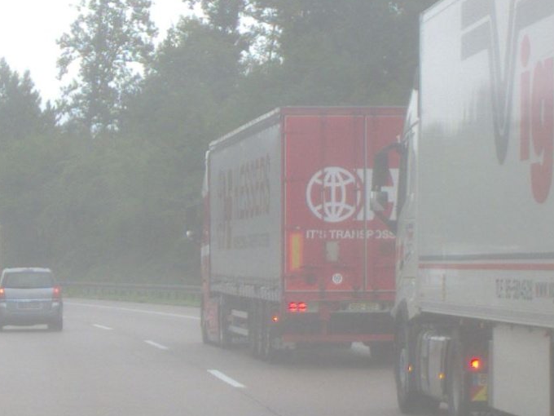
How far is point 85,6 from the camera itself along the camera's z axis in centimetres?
4127

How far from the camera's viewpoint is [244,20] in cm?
4129

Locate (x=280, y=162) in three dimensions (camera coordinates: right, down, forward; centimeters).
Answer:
(5, -67, 4137)

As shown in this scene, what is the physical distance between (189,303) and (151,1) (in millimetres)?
4453

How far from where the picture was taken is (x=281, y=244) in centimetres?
4140

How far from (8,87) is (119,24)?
1883 millimetres

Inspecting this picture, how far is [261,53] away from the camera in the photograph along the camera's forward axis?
41.3 m

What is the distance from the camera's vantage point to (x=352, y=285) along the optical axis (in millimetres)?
41283

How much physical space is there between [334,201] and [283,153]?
3.44 ft

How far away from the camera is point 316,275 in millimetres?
41184

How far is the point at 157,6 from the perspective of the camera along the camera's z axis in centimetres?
4129

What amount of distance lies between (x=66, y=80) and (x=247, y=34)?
9.01 ft

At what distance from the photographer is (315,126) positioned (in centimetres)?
4132

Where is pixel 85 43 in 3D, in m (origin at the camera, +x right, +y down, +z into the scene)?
(-2.83, -2.41, 41.29)

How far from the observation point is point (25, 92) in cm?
4117

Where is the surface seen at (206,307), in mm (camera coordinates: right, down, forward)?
(-1039, 1452, 41375)

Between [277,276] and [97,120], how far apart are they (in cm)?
696
